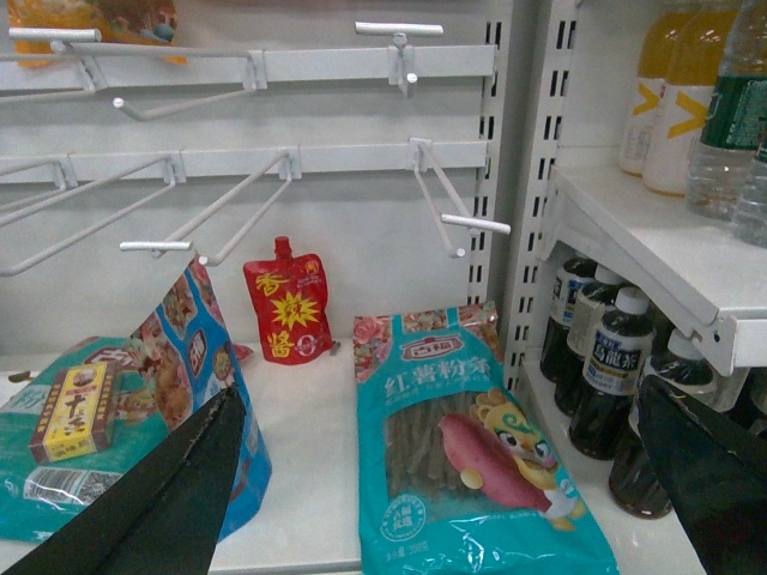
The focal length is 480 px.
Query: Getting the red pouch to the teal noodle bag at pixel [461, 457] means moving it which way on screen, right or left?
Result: Right.
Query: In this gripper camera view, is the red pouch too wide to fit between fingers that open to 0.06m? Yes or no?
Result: Yes.
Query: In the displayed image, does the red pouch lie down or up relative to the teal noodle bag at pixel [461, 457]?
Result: Up.
